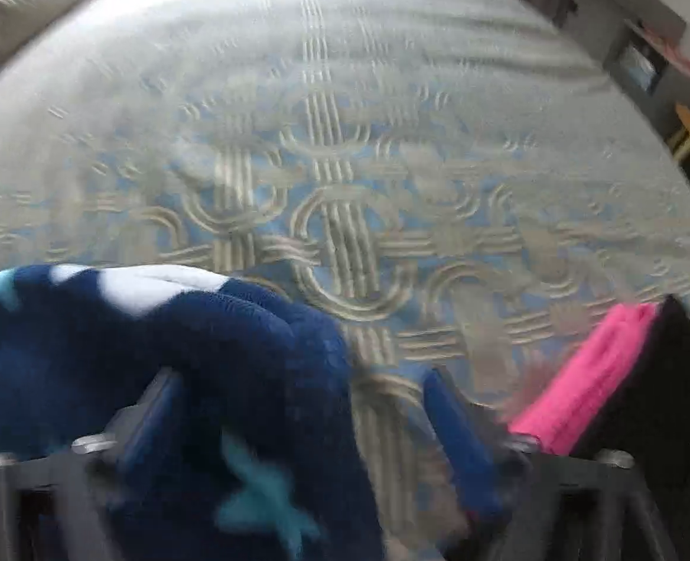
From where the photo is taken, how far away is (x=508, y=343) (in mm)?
178

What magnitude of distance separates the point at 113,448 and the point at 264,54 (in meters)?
0.341

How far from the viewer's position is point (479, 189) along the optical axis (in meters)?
0.225

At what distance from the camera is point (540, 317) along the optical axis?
0.609 ft

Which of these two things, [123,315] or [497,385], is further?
[497,385]

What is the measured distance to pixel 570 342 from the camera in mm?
179

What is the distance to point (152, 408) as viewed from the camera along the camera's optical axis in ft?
0.269

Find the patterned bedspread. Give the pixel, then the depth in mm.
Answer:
[334, 124], 245 mm

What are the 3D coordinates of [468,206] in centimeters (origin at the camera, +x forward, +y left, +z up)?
(21.7, -7.8, 4.5)

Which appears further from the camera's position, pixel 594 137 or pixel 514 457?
pixel 594 137

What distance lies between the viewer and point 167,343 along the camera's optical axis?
105mm

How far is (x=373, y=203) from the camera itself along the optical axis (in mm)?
212

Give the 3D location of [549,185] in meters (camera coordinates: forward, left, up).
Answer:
(0.235, -0.154, 0.068)

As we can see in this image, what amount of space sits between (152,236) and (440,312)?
16.7cm

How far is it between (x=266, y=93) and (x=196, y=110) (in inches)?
2.29

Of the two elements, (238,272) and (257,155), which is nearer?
(238,272)

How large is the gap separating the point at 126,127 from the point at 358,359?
0.252 metres

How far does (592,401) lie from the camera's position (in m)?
0.129
